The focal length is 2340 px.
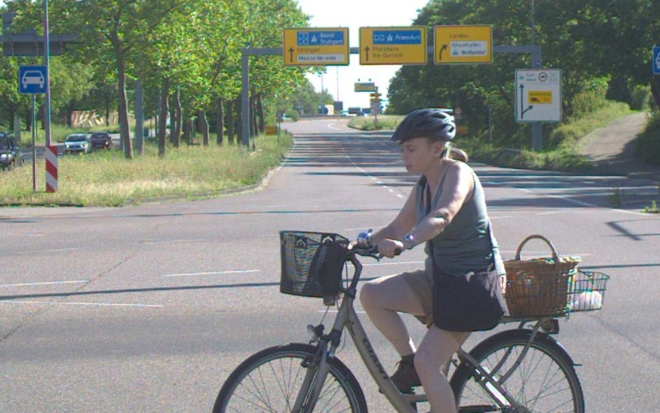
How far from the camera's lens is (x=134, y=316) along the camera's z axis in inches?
775

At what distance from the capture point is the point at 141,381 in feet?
48.1

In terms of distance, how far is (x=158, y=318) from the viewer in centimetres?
1953

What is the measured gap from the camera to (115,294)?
22.2 metres
